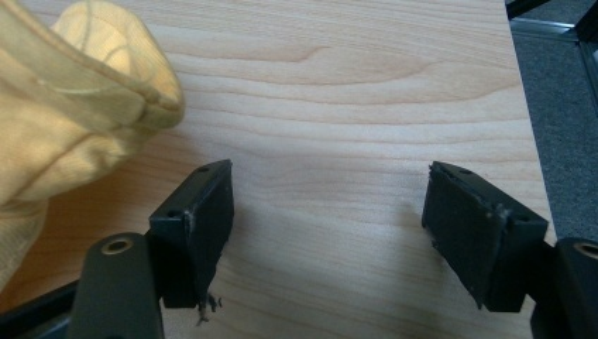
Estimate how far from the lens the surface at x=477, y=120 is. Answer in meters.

0.137 metres

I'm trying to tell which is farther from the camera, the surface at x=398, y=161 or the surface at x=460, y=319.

the surface at x=398, y=161

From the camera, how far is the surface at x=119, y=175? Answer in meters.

0.131 metres

